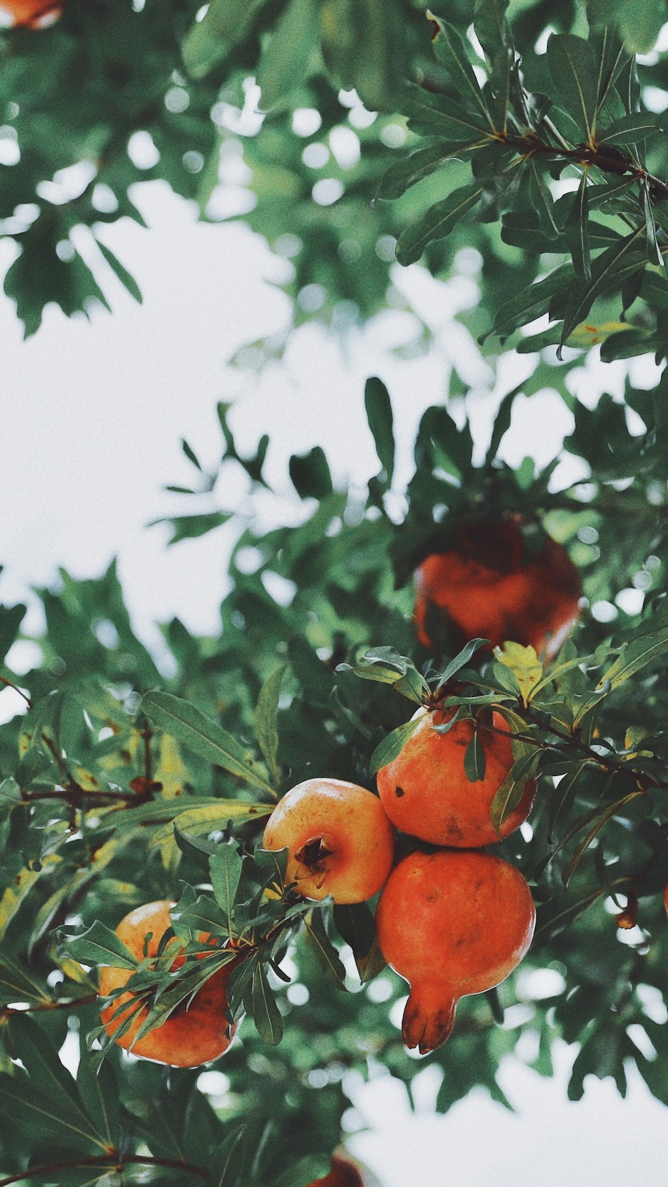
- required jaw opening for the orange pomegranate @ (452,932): 7 centimetres.
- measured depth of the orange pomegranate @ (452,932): 62 centimetres.
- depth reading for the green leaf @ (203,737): 68 centimetres.
